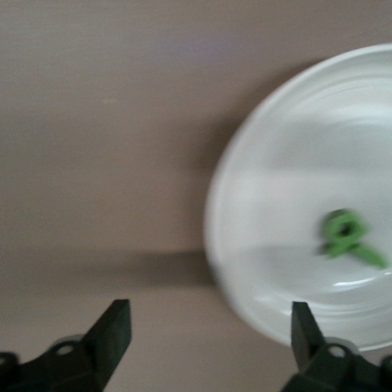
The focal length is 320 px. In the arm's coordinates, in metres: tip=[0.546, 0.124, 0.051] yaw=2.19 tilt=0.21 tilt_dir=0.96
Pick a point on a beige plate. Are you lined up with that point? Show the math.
Beige plate: pixel (362, 146)
Spot straight below the gripper: (211, 259)
Offset right in the image ≈ 0.096 m
Offset up in the image ≈ 0.076 m
Image right, in the arm's axes = (cos(yaw), sin(yaw)) = (cos(2.19), sin(2.19)) = (-0.580, 0.814)
Image up, in the arm's axes = (-sin(yaw), cos(yaw)) = (-0.814, -0.580)
Move = offset right × image right + offset up × image up = 0.096 × (-0.580, 0.814) + 0.076 × (-0.814, -0.580) = (-0.118, 0.034) m
Goal = tip + move = (0.546, 0.124) + (-0.118, 0.034) = (0.428, 0.158) m
Distance to move = √((-0.118)² + 0.034²) = 0.123 m
Lined up (within 0.02 m)? 0.123 ≥ 0.02, so no
